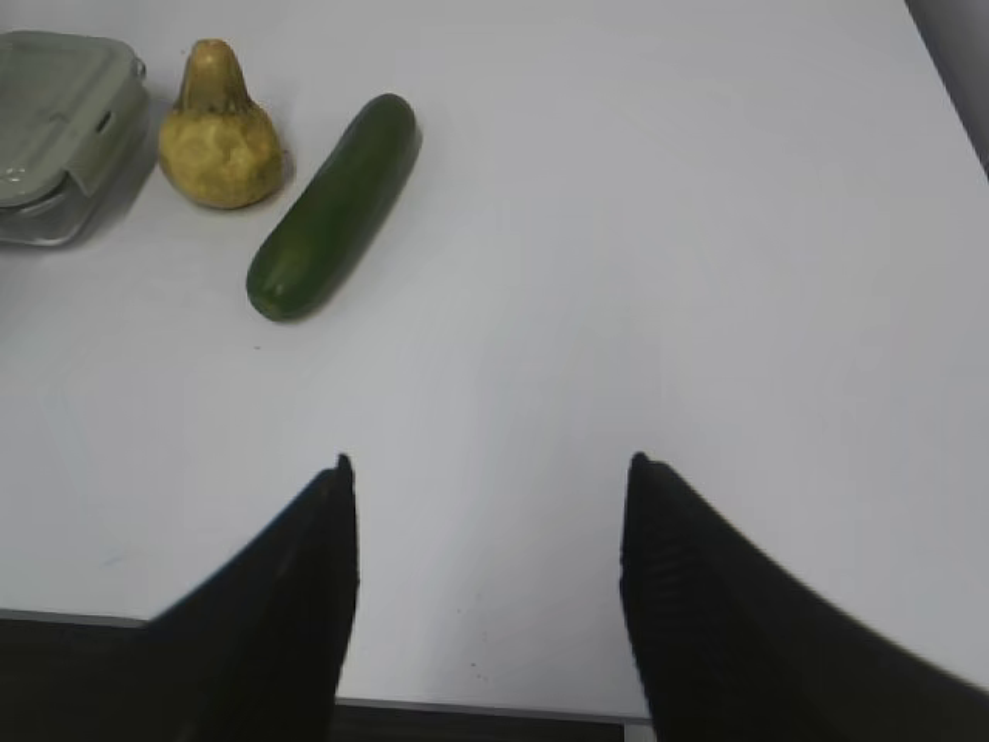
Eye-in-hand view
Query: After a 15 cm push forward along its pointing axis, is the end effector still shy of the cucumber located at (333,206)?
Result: Yep
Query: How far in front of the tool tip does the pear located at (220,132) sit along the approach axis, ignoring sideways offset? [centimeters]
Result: About 32.9 cm, forward only.
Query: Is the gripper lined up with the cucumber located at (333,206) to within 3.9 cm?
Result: Nope
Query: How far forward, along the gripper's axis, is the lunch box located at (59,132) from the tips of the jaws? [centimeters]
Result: 32.6 cm in the pointing direction.
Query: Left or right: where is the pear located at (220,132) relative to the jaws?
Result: My answer: left.
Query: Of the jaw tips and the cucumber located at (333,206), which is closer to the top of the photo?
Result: The cucumber located at (333,206) is closer to the top edge than the jaw tips.
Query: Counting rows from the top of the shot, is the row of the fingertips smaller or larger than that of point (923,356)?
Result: The row number is larger for the fingertips.
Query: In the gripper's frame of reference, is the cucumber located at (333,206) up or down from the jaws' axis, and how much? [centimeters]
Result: In the gripper's frame, the vertical correction needed to align with the cucumber located at (333,206) is 2.9 cm down.
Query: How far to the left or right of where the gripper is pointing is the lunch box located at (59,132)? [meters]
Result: 0.224 m to the left to line up with the lunch box located at (59,132).
